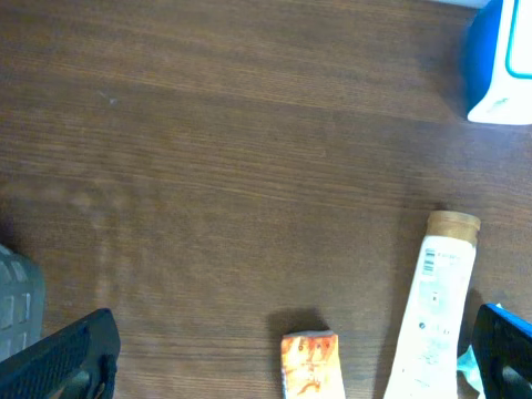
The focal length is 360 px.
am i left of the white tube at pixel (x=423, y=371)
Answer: Yes
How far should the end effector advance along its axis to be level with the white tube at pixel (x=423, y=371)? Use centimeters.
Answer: 16.2
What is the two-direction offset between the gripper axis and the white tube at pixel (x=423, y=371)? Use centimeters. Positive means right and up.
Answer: (12.0, -22.3)
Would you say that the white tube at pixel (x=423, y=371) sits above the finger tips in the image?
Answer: No
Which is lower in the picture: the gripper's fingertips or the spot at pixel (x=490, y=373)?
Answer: The spot at pixel (x=490, y=373)
